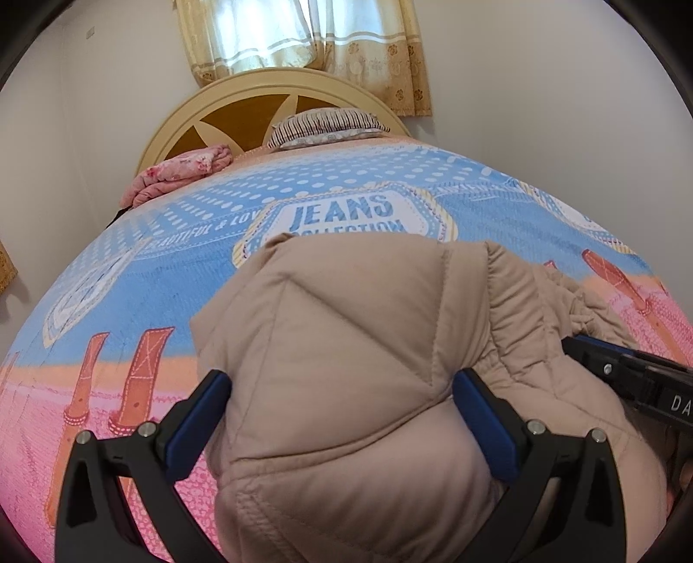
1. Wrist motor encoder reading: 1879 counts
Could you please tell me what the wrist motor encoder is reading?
It reads 1879 counts.
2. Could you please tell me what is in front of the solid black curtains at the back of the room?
The curtains are actually cream and gold, not black; the bed's headboard is in front of them.
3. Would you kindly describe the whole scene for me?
The view shows a bedroom with pale walls and a bed with a curved headboard below a curtained window. The bed has a blue, orange and pink printed cover, with pillows and a bundle of pink fabric near the far end. In the foreground, dark gripper parts with blue pads are around a puffy beige garment.
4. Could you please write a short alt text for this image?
A gripper's jaws are positioned at a padded beige garment on a colourful bed in a bedroom.
5. The beige quilted puffer jacket @ 346,346 is it farther from camera than the folded pink cloth @ 177,173?
no
